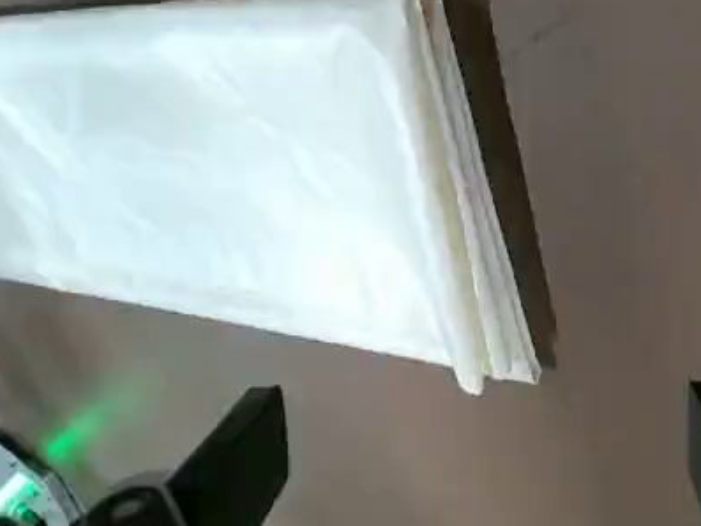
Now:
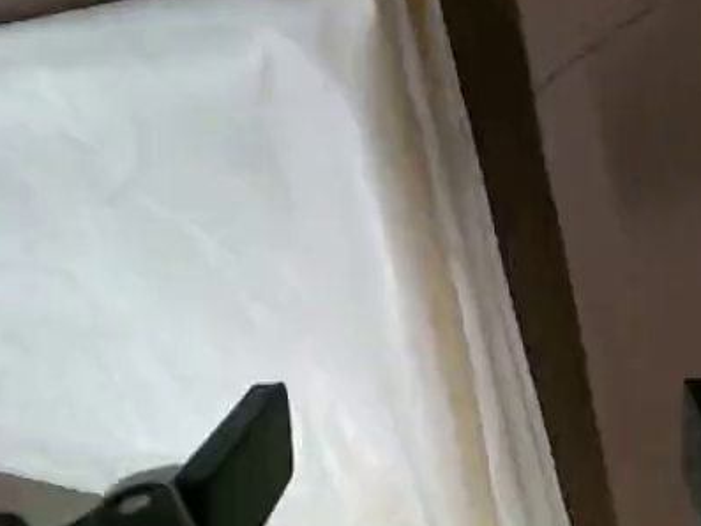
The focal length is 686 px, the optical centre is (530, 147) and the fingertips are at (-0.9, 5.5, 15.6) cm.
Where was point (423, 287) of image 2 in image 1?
[434, 177]
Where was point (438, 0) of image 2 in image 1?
[442, 9]
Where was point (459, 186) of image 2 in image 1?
[455, 118]
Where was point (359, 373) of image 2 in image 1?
[395, 234]
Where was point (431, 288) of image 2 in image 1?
[438, 178]
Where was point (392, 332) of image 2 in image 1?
[415, 207]
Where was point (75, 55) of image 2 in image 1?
[217, 27]
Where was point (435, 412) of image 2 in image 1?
[442, 254]
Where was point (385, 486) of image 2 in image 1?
[413, 309]
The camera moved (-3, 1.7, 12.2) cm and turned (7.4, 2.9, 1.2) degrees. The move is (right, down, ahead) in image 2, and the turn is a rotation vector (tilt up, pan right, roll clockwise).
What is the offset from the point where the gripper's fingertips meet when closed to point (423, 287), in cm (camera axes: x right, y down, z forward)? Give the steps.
Match in image 1: (434, 177)
Lens distortion: small
With the camera's turn undone = (434, 177) rotated by (-7.4, -2.9, -1.2) degrees = (398, 270)
Parallax in x = 398 - 423 = -25 px
Pixels from centre = 398 - 530 = -132 px
Depth = (focal length * move right - pixels from centre * move ahead) / parallax = (686 * (-3) - (-132) * 12.2) / (-25) = (-2058 - (-1610.4)) / (-25) = -447.6 / (-25) = 17.9 cm
Right of the camera = (x - centre x) * depth / focal length = (423 - 530) * 17.9 / 686 = -2.8 cm
Down from the camera = (y - centre y) * depth / focal length = (287 - 147) * 17.9 / 686 = 3.7 cm
Offset = (right, down, depth) - fingertips = (-2.8, 3.7, 17.9) - (-0.9, 5.5, 15.6) = (-1.9, -1.8, 2.3) cm
If I closed now, would that point be between the fingertips? no
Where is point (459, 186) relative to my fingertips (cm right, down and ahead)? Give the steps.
Match in image 1: (455, 118)
Lens distortion: small
With the camera's turn undone = (455, 118) rotated by (-7.4, -2.9, -1.2) degrees = (420, 209)
Parallax in x = 420 - 459 = -39 px
Pixels from centre = 420 - 530 = -110 px
Depth = (focal length * move right - pixels from centre * move ahead) / parallax = (686 * (-3) - (-110) * 12.2) / (-39) = (-2058 - (-1342)) / (-39) = -716 / (-39) = 18.4 cm
Right of the camera = (x - centre x) * depth / focal length = (459 - 530) * 18.4 / 686 = -1.9 cm
Down from the camera = (y - centre y) * depth / focal length = (186 - 147) * 18.4 / 686 = 1.0 cm
Offset = (right, down, depth) - fingertips = (-1.9, 1.0, 18.4) - (-0.9, 5.5, 15.6) = (-1.0, -4.5, 2.8) cm
If I closed now, would that point be between the fingertips? no
